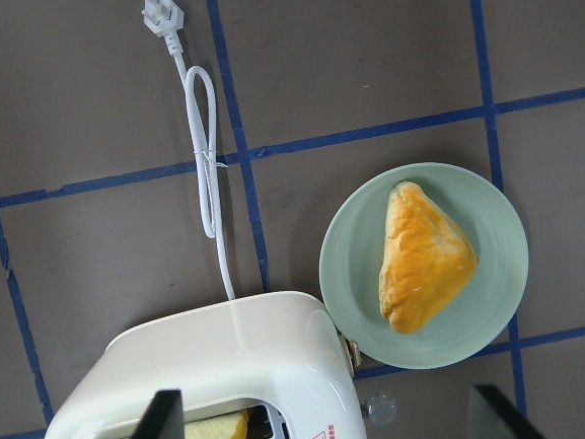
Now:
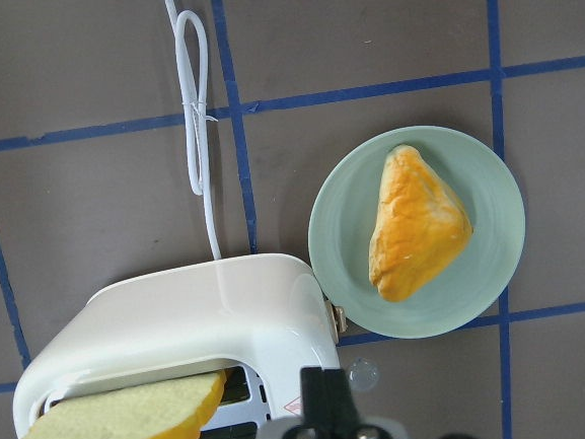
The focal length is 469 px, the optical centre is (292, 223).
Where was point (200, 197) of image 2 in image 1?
[213, 239]
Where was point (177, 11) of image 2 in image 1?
[186, 67]
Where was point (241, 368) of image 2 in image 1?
[263, 407]
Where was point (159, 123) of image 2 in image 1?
[171, 171]
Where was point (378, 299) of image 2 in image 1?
[390, 332]
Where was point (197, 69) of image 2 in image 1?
[206, 119]
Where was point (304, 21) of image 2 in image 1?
[306, 71]
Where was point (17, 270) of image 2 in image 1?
[37, 318]
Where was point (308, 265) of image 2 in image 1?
[320, 301]
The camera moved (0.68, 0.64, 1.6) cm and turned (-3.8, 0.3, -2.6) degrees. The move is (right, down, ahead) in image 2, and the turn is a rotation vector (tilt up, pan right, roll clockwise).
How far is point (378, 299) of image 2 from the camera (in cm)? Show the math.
Same point in image 1: (390, 332)
Lens distortion: small
With the camera's turn undone = (390, 332) rotated by (3.8, -0.3, 2.6) degrees = (382, 304)
Disparity in y = 304 - 299 = 5 px, too small to triangulate
Estimated depth: about 46.0 cm
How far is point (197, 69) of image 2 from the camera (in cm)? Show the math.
Same point in image 1: (206, 119)
Lens distortion: small
With the camera's turn undone = (206, 119) rotated by (3.8, -0.3, 2.6) degrees = (208, 82)
Disparity in y = 82 - 69 = 13 px
Pixels from centre = 82 - 223 = -141 px
Depth = (focal length * move down - pixels from centre * move ahead) / disparity = (469 * 0.64 - (-141) * 1.6) / 13 = (300.16 - (-225.6)) / 13 = 525.76 / 13 = 40.4 cm
